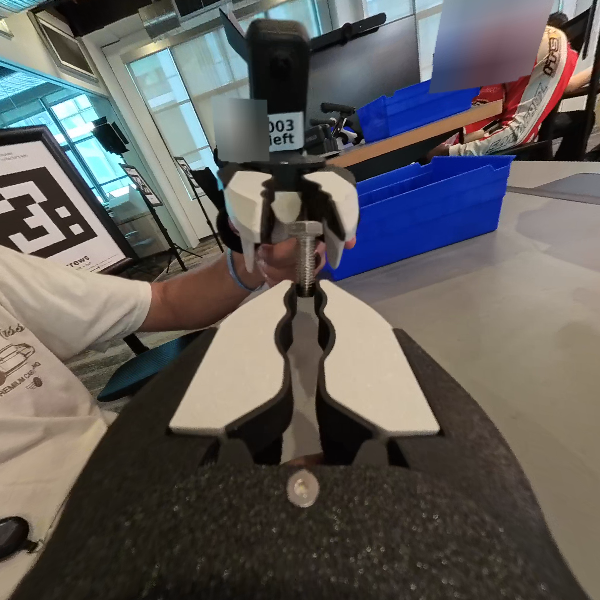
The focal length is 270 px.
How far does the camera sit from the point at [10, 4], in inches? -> 95.2 in from the camera.
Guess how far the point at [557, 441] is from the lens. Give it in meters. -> The camera is 0.158 m from the point at [557, 441].
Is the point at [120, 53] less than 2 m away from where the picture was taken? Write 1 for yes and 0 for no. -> 0
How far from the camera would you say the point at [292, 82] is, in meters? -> 0.202 m from the camera.
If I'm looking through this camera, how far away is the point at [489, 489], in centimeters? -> Somewhere near 5.1 cm.
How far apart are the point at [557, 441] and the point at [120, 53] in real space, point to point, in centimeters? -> Looks like 569.3 cm.
